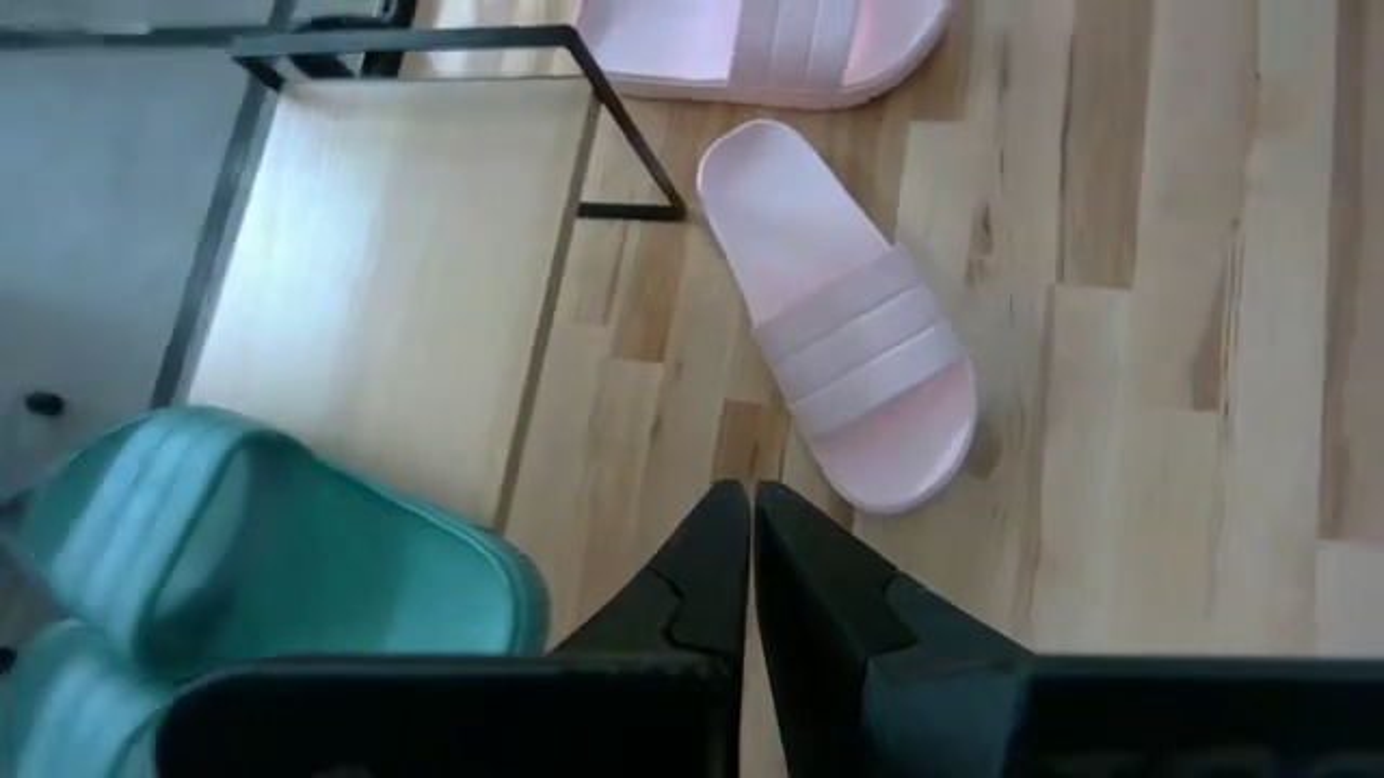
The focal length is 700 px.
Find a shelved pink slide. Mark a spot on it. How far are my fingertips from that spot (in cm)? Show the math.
Where the fingertips would meet: pixel (761, 517), depth ≈ 11.0 cm
Shelved pink slide: pixel (868, 359), depth ≈ 36.2 cm
Forward = object depth − fingertip depth = 36.2 − 11.0 = 25.2 cm
Right of the fingertips ≈ 7.8 cm
Down from the fingertips ≈ -3.7 cm
Straight-line distance = √(forward² + right² + down²) = √(25.2² + 7.8² + (-3.7)²) = 26.6 cm
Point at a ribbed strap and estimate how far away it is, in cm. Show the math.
Location: (794, 33)
Edges: (736, 46), (850, 46)
Apparent size = 850 − 736 = 114 px
True size ≈ 6.8 cm
Distance = focal length × true size ÷ apparent size = 700 × 6.8 ÷ 114 = 41.8 cm
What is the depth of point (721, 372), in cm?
43.9
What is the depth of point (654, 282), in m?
0.463
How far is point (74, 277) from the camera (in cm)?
193.9
